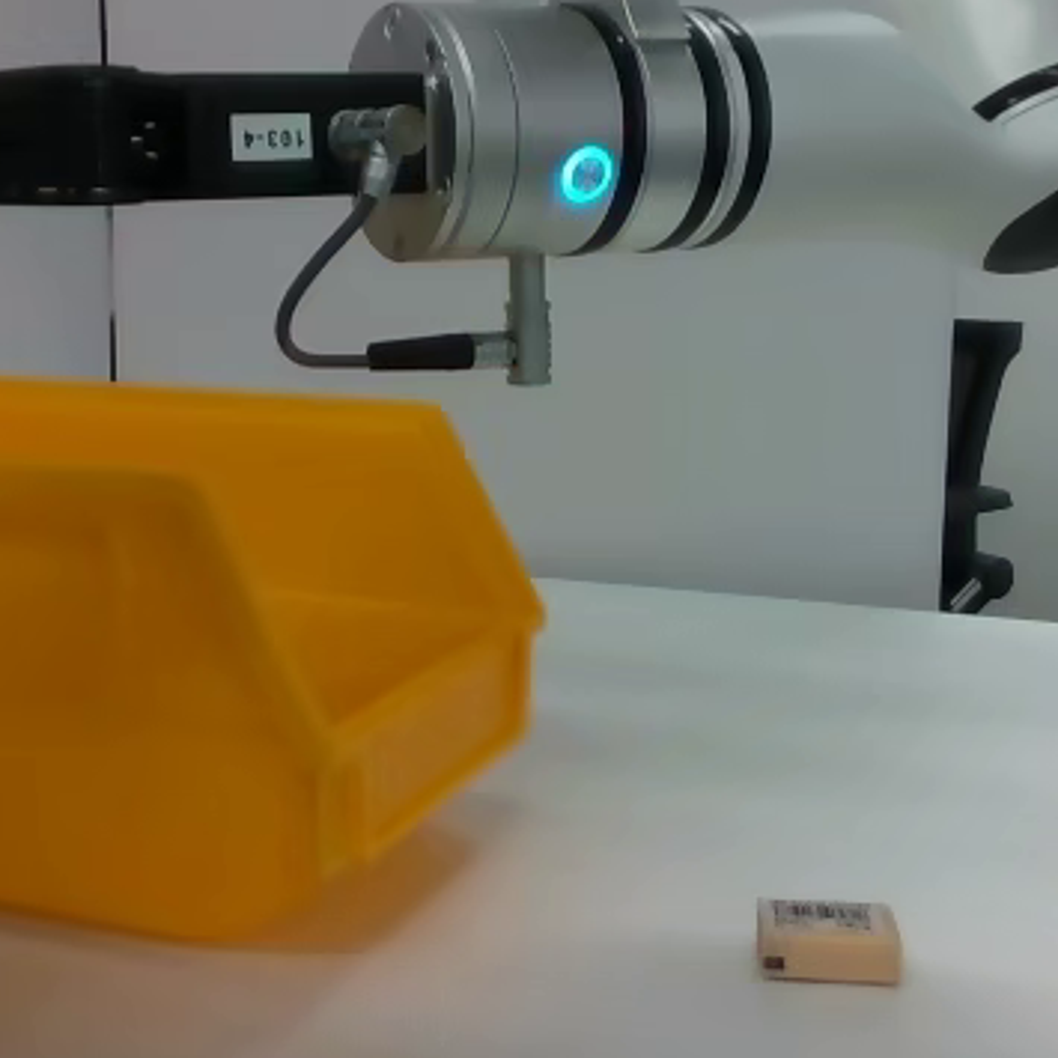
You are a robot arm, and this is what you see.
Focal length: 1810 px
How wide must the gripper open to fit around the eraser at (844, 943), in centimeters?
1.9 cm
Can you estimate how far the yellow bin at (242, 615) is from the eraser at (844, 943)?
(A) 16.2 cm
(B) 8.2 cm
A
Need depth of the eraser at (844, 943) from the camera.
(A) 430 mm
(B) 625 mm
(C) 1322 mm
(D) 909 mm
A
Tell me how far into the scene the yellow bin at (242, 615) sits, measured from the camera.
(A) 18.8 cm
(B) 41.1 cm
B
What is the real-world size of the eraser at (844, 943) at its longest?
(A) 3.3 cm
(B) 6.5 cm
A
